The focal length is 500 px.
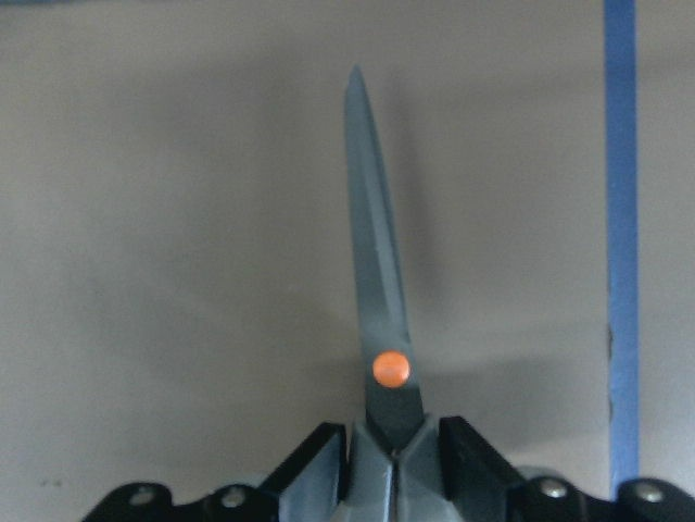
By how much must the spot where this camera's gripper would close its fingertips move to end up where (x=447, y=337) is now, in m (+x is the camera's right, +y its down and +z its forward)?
(0.022, -0.031, 0.019)

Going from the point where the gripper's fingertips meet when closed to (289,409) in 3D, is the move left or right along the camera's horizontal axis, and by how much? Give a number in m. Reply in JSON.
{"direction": "left", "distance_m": 0.035}

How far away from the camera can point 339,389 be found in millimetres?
181

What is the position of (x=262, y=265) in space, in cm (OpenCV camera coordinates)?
(-3.1, 0.2, 17.3)

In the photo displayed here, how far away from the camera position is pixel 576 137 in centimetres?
17.2

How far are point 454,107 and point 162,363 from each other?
0.440 ft

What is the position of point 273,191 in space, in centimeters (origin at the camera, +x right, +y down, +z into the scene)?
(-2.7, -2.3, 17.0)

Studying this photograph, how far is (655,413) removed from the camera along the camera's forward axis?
0.617ft

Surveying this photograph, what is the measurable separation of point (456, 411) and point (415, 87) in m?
0.12

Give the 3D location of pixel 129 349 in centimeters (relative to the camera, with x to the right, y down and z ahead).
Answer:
(-7.8, 3.1, 17.5)

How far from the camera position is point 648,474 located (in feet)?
0.62

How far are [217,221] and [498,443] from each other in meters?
0.13

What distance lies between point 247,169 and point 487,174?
8.2 cm

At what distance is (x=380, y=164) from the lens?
163 millimetres

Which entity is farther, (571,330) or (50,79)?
(571,330)

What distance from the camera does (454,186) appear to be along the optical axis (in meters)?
0.17

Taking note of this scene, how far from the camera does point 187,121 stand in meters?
0.17

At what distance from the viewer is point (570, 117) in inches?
6.73

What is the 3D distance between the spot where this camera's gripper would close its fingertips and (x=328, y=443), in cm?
3.3

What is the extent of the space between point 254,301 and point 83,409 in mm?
72

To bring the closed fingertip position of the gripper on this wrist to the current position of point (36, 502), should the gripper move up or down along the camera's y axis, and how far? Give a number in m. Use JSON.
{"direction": "down", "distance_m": 0.030}

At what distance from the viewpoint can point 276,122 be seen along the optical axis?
0.546 ft

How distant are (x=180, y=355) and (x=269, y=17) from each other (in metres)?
0.12
